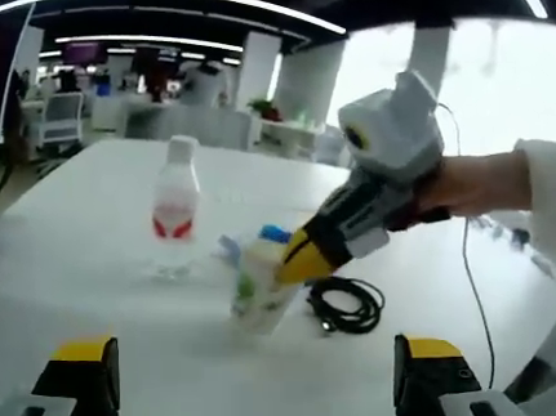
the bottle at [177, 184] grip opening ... 4.7 cm
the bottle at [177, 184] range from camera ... 28.8 cm
